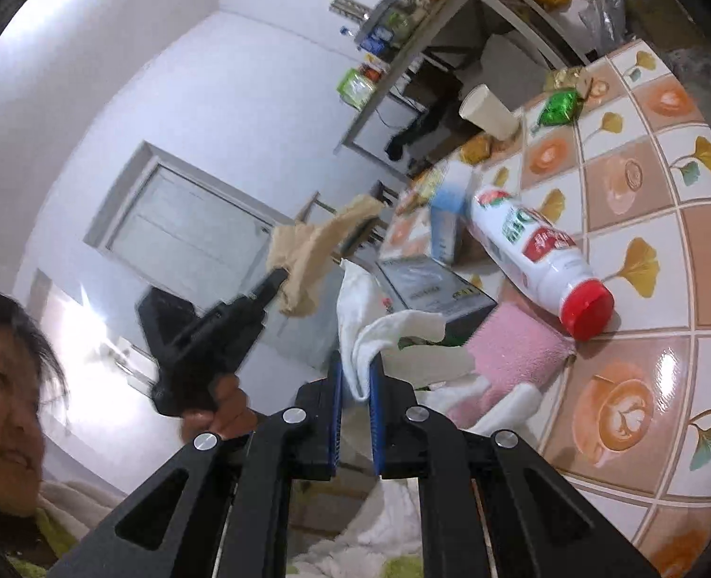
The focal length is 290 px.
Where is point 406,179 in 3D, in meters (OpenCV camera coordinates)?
(0.296, -0.629, 1.578)

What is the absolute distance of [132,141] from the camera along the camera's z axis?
1507mm

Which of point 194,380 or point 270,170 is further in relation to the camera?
point 270,170

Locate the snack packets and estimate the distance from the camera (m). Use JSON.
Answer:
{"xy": [478, 149], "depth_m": 0.457}

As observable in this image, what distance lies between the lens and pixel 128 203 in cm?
168.3

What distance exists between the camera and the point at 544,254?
0.17 meters

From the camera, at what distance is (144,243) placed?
1760 mm

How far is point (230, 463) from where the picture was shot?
0.197 feet

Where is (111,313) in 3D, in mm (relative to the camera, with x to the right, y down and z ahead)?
(-1691, 167, 1482)

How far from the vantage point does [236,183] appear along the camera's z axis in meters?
1.78

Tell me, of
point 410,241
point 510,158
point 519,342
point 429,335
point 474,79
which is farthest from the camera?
point 474,79

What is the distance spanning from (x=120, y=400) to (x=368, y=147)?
446.5 centimetres

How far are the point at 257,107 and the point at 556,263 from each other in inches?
92.30

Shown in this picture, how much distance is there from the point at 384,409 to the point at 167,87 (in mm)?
2759

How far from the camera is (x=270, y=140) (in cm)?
186.4

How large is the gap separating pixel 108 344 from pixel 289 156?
3587 mm

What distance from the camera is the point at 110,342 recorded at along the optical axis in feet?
9.58

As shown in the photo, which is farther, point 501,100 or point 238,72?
point 238,72
